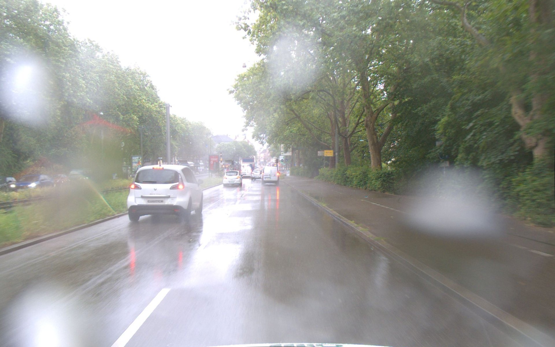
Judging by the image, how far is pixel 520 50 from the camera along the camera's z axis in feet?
34.3

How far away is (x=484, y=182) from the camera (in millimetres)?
17091

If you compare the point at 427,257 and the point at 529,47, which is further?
the point at 529,47

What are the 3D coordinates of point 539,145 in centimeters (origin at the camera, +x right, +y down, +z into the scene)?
(659, -61, 1195)

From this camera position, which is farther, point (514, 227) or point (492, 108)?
point (492, 108)

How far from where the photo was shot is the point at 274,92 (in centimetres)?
3498

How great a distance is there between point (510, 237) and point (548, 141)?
12.0 ft

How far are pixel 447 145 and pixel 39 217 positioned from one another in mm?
16295

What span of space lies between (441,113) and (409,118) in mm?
6559

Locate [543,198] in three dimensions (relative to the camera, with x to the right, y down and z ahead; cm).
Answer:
(623, 63, 1112)

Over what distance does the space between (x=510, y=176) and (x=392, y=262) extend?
28.1 ft

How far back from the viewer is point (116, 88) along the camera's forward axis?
70.7 meters

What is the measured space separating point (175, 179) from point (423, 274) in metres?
8.26

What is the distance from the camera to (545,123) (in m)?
9.46

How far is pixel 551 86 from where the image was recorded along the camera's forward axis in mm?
9746

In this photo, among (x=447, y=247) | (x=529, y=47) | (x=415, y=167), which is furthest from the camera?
(x=415, y=167)

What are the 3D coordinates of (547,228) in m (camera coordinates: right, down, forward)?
(5.94, 1.23, 10.46)

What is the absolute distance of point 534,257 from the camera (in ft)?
24.4

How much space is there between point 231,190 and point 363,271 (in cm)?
3702

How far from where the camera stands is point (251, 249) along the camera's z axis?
9.41m

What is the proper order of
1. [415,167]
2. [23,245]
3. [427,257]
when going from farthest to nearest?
1. [415,167]
2. [23,245]
3. [427,257]

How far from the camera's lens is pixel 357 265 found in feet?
25.4
